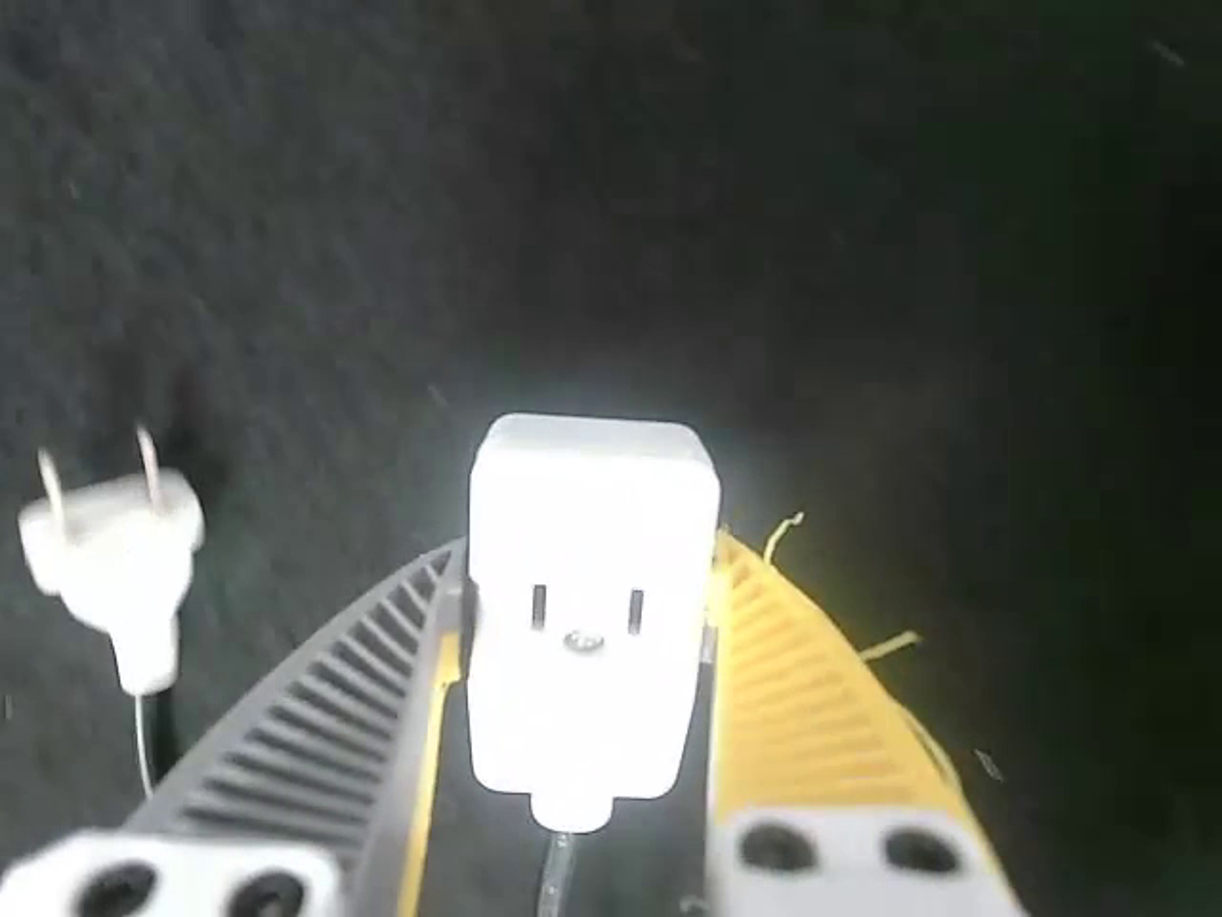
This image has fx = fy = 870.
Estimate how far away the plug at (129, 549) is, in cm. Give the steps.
Actual span: about 2.6 cm
Endpoints: (64, 602), (195, 497)
Span in the image = sqrt((195 - 64)^2 + (602 - 497)^2) = 168 px
Distance = focal length * actual span / span in the image = 870 * 2.6 / 168 = 13.5 cm
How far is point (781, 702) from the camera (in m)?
0.099
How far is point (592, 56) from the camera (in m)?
0.120
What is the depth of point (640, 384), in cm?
13.8
